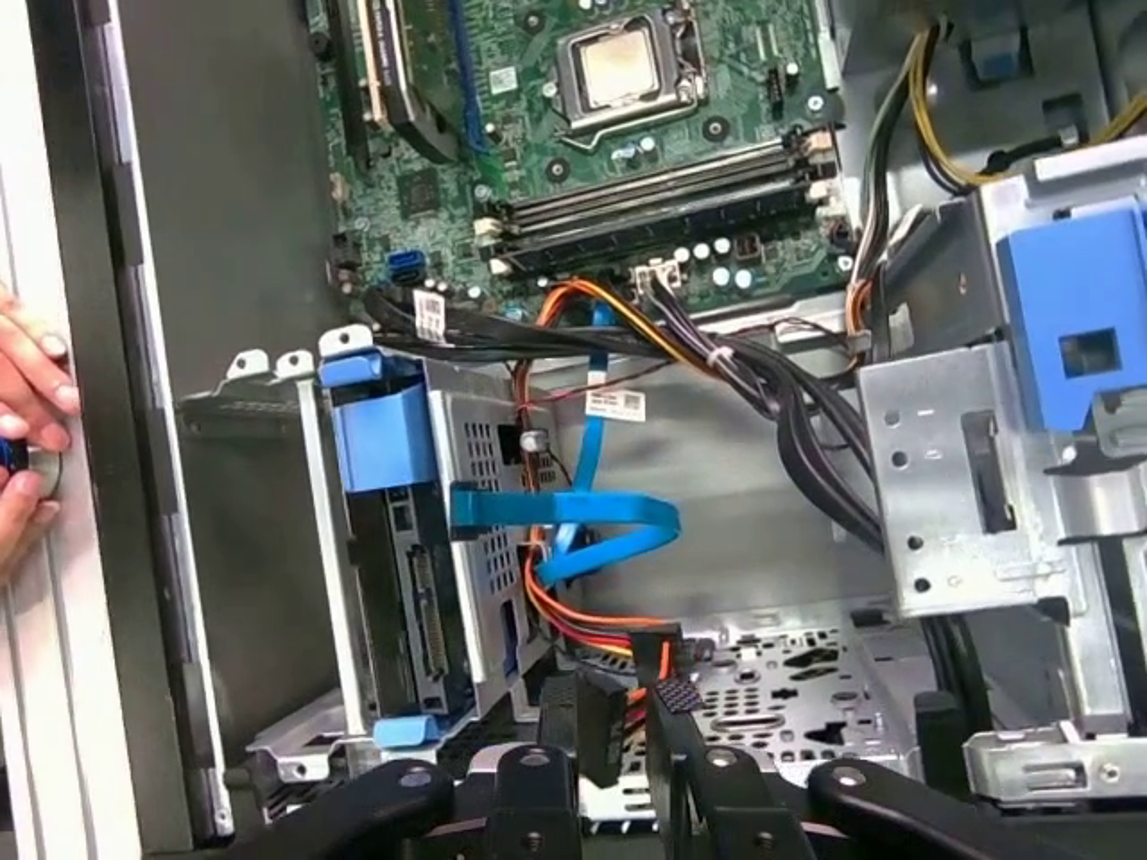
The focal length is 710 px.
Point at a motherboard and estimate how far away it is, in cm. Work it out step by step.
Position in the image: (524, 144)
Endpoints: (330, 159), (834, 159)
Size in pixels = 834 - 330 = 504 px
Physical size ≈ 25.0 cm
Distance from the camera = focal length · physical size / size in pixels = 710 · 25.0 / 504 = 35.2 cm
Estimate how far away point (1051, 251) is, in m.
0.154
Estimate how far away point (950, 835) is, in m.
0.097
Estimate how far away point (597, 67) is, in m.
0.332
